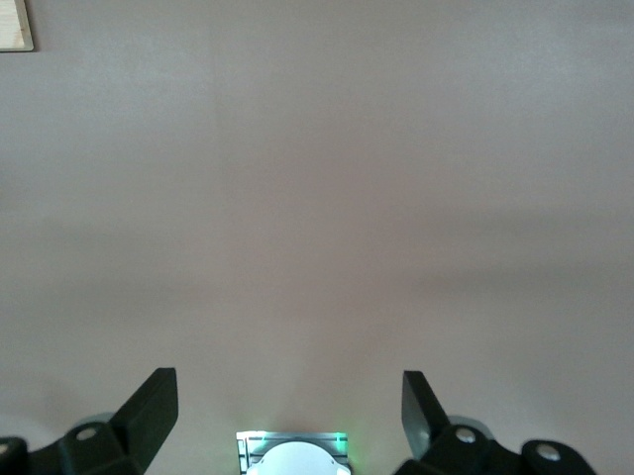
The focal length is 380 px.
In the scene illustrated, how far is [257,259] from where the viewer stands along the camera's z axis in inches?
23.14

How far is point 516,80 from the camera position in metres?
0.50

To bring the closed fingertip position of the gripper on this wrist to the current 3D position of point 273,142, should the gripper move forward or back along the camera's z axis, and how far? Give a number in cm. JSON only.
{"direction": "forward", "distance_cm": 37.3}

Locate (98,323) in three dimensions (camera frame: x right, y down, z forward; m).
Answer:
(-0.365, 0.139, 0.629)

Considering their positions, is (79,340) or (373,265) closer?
(373,265)

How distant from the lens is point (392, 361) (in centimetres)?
63.3

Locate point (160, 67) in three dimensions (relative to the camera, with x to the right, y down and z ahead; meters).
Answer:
(-0.214, -0.231, 0.513)

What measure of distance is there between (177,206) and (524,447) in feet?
1.80

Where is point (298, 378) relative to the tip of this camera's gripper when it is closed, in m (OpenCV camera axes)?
(-0.024, 0.177, 0.484)

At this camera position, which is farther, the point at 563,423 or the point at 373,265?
the point at 563,423

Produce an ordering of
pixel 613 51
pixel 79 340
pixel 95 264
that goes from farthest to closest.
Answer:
pixel 79 340 > pixel 95 264 > pixel 613 51

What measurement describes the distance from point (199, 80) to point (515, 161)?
17.73 inches

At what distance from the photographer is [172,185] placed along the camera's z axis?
0.56 m

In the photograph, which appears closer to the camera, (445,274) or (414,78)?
(414,78)

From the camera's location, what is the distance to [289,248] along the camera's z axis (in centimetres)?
58.1

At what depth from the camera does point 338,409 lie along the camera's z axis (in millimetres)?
663

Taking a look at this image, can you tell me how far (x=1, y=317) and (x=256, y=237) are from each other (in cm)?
45.6

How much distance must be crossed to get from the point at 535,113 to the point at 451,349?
0.38 meters

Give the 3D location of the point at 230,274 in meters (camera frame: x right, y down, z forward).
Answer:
(-0.139, 0.055, 0.596)

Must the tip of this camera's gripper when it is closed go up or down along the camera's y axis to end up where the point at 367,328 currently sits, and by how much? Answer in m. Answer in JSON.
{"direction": "down", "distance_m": 0.083}

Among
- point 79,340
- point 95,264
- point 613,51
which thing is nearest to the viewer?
point 613,51

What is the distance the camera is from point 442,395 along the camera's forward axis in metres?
0.65

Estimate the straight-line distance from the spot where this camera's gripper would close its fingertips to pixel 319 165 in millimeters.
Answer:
414

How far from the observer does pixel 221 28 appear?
497mm

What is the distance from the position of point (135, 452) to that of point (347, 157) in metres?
0.47

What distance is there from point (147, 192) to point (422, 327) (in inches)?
18.55

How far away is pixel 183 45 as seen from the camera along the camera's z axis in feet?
1.65
